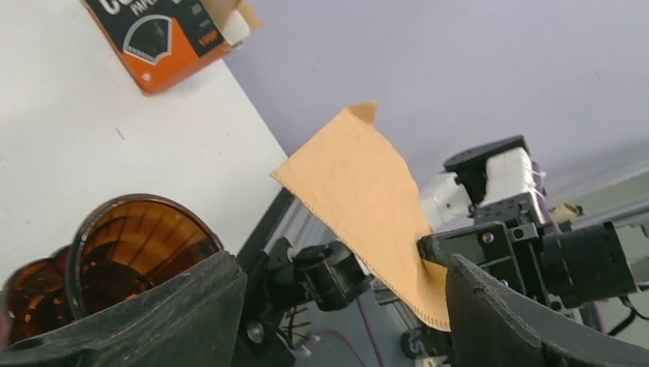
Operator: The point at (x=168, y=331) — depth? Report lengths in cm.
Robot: 9.3 centimetres
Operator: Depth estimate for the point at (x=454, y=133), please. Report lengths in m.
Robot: 0.824 metres
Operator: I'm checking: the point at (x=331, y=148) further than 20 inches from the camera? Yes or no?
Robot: no
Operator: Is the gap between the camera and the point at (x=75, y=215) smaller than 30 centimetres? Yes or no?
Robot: no
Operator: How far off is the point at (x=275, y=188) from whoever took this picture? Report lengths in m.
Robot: 0.779 metres
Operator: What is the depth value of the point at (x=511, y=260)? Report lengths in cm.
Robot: 26.4 centimetres
